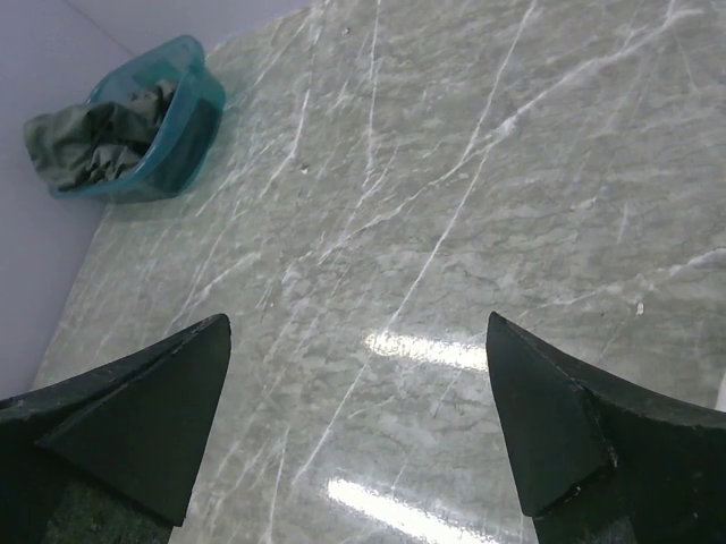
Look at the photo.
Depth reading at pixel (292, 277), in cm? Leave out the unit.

46.0

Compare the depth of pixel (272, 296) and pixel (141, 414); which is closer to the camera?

pixel (141, 414)

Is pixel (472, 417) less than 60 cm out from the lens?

Yes.

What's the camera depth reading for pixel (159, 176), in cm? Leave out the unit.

60.9

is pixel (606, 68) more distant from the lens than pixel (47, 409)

Yes.

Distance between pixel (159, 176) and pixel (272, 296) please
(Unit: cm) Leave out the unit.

28.3

